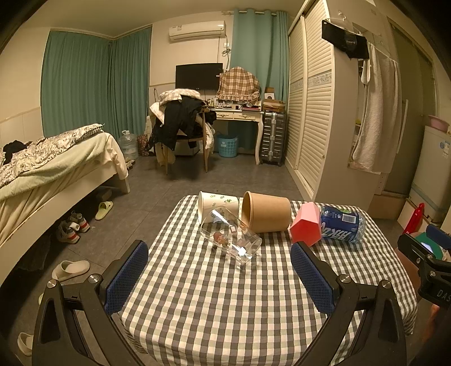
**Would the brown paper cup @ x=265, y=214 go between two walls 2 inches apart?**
nope

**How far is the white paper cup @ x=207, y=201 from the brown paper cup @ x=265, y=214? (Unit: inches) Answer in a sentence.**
The segment joining the white paper cup @ x=207, y=201 and the brown paper cup @ x=265, y=214 has a length of 4.8 inches.

